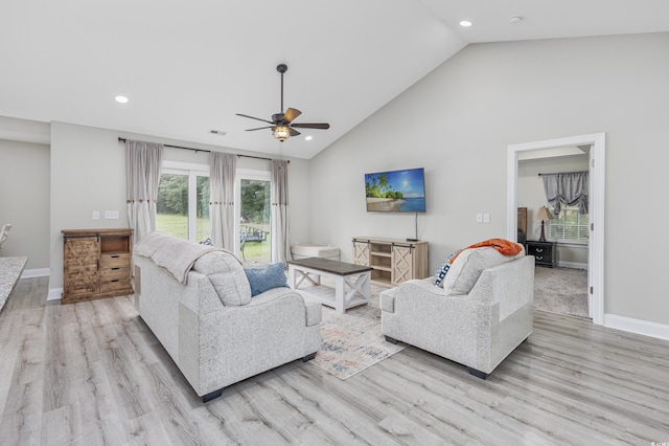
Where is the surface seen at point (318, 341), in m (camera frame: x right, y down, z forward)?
(-0.14, 1.01, 2.77)

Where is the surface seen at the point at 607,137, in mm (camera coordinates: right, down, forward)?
(2945, -918, 3502)

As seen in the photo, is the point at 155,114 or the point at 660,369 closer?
the point at 660,369

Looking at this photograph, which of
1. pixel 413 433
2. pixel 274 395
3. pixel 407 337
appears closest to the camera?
pixel 413 433

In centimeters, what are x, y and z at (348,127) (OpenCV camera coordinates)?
(27, -185, 629)

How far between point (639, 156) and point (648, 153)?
0.07 m

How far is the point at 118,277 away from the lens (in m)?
4.71

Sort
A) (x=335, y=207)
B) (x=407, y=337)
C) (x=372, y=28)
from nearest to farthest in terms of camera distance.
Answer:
(x=407, y=337), (x=372, y=28), (x=335, y=207)

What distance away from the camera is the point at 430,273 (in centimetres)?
526

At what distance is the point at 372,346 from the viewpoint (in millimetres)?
3039

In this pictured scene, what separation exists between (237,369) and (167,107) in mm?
3919

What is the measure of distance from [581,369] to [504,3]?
11.2 ft

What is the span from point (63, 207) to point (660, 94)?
23.7 feet

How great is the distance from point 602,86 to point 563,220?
483 cm

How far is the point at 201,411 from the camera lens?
6.73 feet

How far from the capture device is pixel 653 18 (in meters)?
2.96

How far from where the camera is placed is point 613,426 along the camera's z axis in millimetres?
1923

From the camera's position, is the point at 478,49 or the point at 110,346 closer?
the point at 110,346

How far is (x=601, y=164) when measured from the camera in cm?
352

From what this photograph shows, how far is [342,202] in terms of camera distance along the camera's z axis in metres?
6.68

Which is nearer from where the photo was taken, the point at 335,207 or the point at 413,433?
the point at 413,433

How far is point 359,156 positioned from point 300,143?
124 centimetres

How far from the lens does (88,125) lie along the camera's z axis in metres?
4.70
